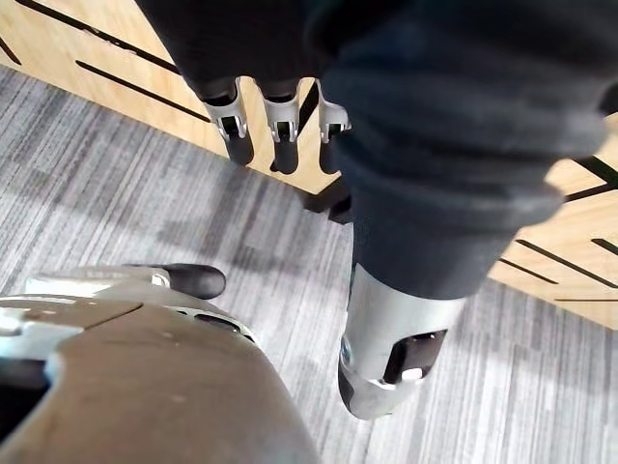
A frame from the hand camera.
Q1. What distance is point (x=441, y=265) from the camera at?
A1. 7.6 cm

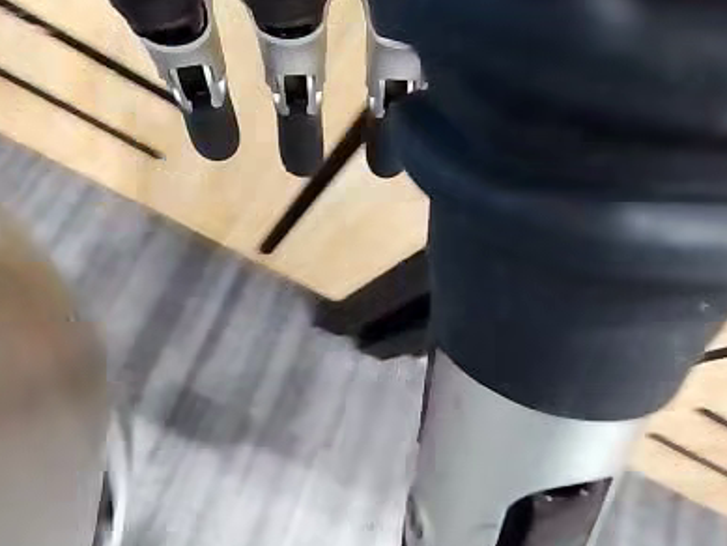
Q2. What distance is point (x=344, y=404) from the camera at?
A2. 78.3 cm

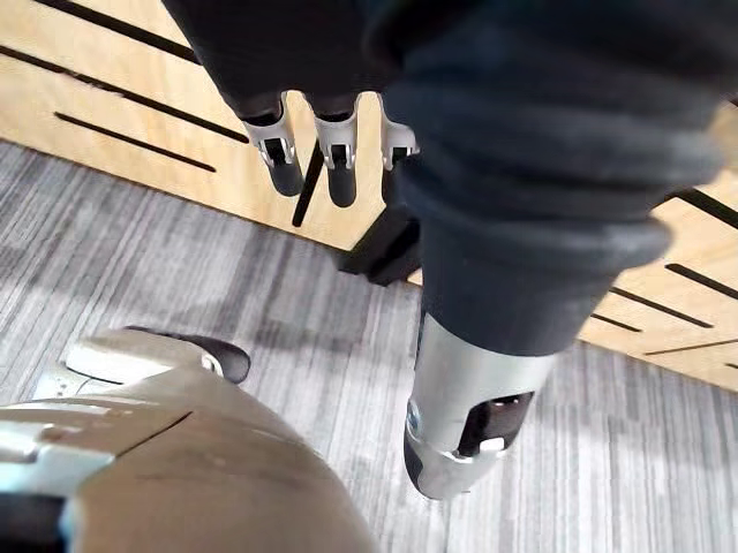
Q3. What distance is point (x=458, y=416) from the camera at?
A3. 9.7 cm

